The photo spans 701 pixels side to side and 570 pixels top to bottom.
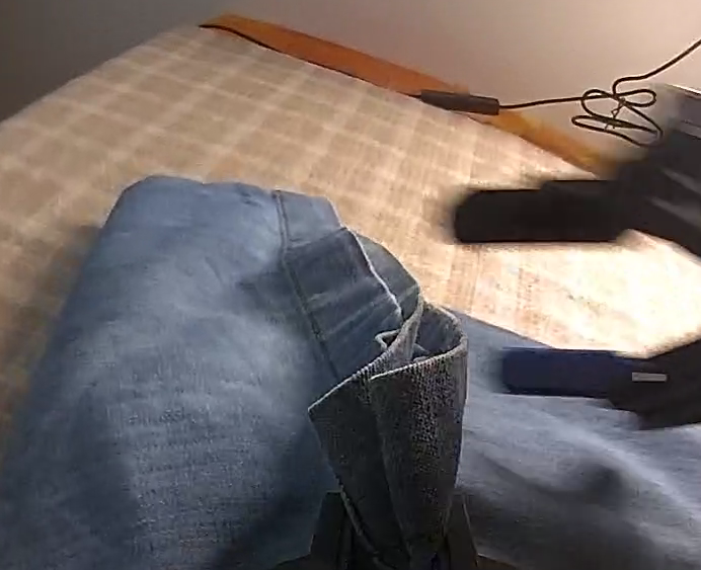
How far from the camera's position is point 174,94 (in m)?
0.399

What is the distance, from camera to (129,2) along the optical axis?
53.9cm

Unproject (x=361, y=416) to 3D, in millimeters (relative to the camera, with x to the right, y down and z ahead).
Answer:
(2, 21, 96)

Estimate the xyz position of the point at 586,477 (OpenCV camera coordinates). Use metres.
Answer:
(0.073, 0.059, 0.178)

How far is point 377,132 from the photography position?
0.433 meters

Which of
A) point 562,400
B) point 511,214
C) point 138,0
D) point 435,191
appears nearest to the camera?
point 511,214

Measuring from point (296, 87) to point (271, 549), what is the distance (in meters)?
0.389

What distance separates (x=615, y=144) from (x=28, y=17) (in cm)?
59.8

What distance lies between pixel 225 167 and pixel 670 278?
0.978 feet

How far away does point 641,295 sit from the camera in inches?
14.21

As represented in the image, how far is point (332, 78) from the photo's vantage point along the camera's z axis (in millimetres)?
491

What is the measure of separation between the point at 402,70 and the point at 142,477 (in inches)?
18.50

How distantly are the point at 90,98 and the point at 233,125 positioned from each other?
97 millimetres

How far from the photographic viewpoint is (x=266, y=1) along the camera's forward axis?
52.0cm

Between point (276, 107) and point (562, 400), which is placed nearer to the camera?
point (562, 400)

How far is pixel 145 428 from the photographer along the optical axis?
146 millimetres

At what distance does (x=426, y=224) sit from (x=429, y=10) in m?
0.246

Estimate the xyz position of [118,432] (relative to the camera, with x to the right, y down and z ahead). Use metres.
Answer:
(-0.058, 0.035, 0.145)

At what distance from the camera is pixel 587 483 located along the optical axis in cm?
17.6

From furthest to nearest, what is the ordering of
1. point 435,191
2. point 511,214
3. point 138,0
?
point 138,0, point 435,191, point 511,214

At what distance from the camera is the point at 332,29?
0.526m

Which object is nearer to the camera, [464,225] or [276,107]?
[464,225]

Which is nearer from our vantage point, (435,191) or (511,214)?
(511,214)
